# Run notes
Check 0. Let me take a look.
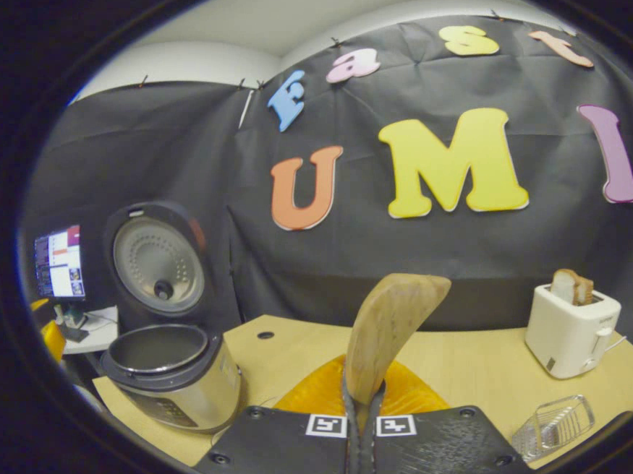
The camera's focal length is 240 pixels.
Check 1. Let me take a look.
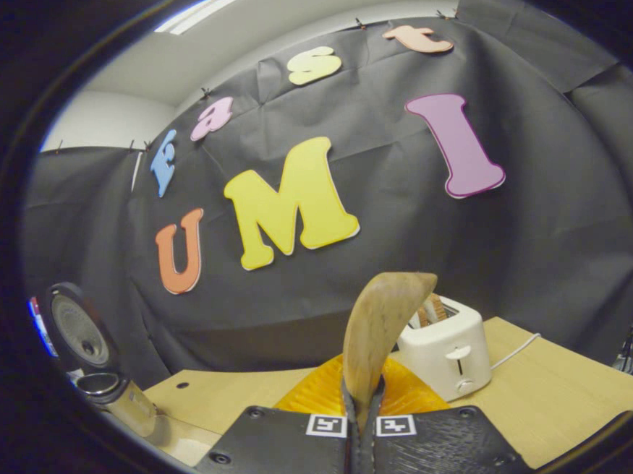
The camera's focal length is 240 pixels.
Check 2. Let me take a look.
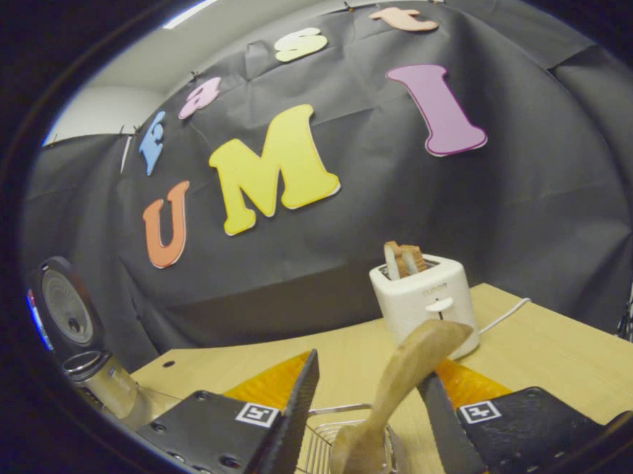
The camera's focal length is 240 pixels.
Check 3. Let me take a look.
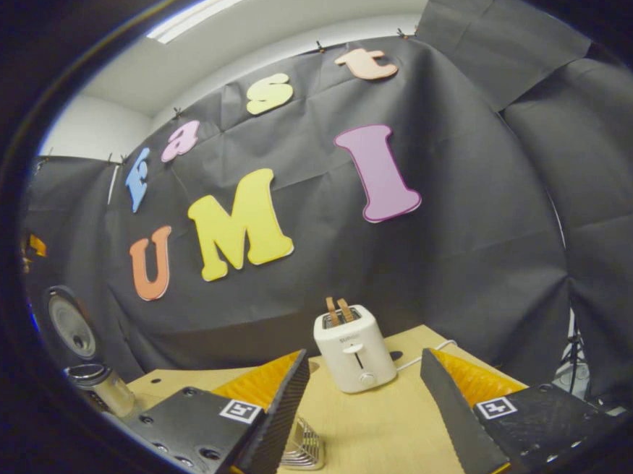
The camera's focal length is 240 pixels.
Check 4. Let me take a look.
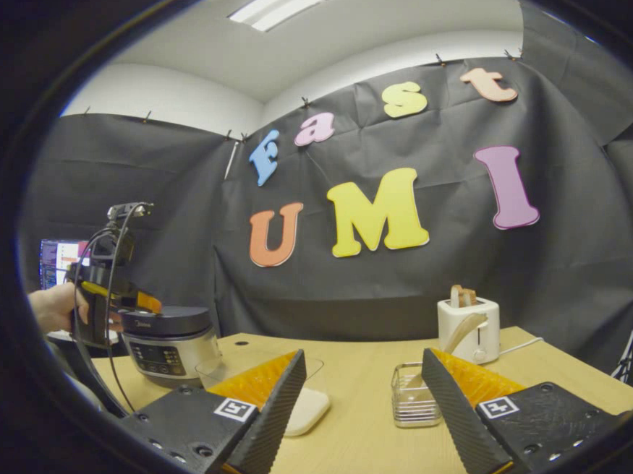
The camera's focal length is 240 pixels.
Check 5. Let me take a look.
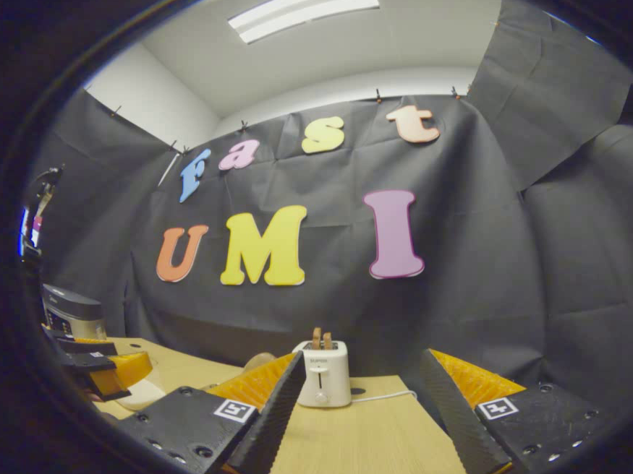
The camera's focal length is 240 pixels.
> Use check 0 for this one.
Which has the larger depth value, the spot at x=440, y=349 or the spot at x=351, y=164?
spot at x=351, y=164
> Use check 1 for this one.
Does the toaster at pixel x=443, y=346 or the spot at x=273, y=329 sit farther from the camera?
spot at x=273, y=329
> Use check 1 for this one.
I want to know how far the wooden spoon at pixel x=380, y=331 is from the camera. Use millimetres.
86
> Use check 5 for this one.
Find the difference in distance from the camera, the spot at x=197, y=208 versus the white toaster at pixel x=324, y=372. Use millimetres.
699
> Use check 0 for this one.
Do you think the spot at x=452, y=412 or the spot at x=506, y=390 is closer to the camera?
spot at x=452, y=412
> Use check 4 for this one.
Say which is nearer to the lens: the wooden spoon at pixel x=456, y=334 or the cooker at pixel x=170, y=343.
wooden spoon
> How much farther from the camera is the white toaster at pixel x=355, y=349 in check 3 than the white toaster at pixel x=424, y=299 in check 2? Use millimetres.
88
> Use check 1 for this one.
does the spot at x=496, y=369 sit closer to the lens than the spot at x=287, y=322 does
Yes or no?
yes
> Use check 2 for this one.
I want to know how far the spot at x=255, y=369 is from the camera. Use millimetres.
453
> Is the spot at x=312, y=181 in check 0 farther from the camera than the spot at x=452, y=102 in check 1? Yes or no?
yes
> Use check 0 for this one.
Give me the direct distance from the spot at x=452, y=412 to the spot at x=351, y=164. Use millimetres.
752
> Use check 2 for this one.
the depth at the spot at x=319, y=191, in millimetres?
550
